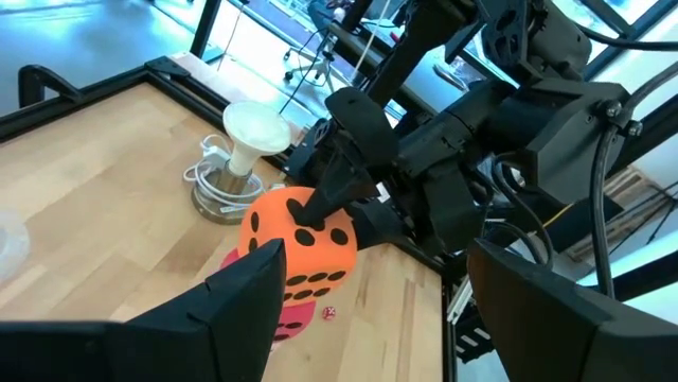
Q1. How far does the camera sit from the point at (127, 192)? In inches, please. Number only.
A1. 18.8

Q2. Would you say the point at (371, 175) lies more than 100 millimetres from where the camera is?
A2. yes

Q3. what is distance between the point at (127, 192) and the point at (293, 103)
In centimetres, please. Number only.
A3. 224.5

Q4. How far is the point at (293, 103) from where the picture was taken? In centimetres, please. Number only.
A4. 261.3

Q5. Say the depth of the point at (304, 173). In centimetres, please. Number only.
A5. 67.3

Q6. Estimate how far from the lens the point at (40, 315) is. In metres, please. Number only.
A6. 0.339

